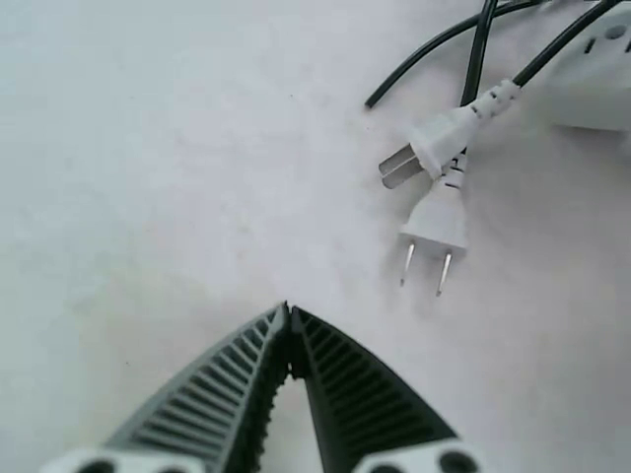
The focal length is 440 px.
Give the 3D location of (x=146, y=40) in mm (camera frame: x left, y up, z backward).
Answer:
(88, 102, -231)

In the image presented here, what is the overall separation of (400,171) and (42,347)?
0.16 m

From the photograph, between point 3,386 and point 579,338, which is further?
point 3,386

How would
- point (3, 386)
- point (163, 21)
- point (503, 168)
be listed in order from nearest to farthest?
point (503, 168) < point (3, 386) < point (163, 21)

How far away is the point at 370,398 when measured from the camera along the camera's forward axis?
94mm

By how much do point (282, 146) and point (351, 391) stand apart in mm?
120

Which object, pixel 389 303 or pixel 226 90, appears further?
pixel 226 90

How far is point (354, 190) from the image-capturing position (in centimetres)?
17.5

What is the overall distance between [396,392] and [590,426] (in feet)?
0.26

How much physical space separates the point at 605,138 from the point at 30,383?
0.24m

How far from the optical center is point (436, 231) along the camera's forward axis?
151 mm

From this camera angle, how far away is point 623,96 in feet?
0.45

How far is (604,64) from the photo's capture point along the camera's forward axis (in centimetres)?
14.4

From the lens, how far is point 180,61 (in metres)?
0.22

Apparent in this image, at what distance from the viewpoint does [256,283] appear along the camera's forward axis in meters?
0.17

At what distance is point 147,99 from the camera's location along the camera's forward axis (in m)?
0.22

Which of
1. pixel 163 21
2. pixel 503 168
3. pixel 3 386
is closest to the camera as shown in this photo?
pixel 503 168

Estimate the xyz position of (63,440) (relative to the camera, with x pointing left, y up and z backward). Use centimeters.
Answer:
(9.8, -7.9, -17.2)

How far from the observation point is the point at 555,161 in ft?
0.52

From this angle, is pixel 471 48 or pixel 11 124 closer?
pixel 471 48

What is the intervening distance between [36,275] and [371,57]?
17.6 cm

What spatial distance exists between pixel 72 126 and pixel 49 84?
0.121 feet

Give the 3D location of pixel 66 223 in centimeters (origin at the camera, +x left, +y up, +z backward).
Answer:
(11.5, 0.7, -20.5)
